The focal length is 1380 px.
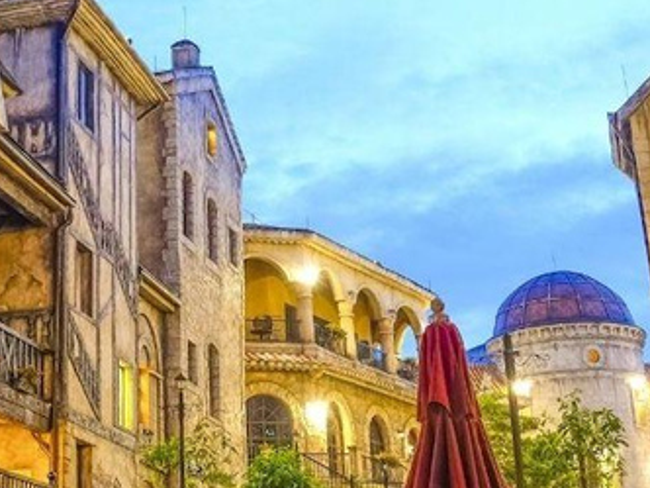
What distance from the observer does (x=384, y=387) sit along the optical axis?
149 feet

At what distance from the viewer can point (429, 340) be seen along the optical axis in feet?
41.3

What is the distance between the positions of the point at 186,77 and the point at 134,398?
35.9 feet

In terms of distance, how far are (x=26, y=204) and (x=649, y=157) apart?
1289 cm

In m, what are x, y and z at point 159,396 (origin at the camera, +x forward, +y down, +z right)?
(31.89, 3.52, -3.83)

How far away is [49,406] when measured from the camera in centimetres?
2435

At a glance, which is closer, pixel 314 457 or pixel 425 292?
pixel 314 457

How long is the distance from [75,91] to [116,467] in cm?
760

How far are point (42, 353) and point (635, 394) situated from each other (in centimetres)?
3746

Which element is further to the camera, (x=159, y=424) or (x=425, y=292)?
(x=425, y=292)

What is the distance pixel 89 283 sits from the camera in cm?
2707

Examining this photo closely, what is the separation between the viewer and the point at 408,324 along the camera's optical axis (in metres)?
52.9

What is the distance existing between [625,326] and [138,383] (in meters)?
31.6

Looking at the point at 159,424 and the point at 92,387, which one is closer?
the point at 92,387

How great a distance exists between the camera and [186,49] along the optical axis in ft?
132

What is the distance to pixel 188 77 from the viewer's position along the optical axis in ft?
122

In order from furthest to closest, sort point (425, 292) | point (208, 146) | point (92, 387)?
point (425, 292), point (208, 146), point (92, 387)

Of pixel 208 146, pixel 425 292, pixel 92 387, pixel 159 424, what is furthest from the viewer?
pixel 425 292

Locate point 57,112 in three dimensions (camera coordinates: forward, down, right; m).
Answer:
(26.77, -2.58, -5.28)

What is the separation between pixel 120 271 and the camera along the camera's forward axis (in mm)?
29111

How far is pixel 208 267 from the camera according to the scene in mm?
36387

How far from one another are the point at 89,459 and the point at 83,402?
1.05 m

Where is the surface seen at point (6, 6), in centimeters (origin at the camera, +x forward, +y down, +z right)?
(2704, -476, -640)
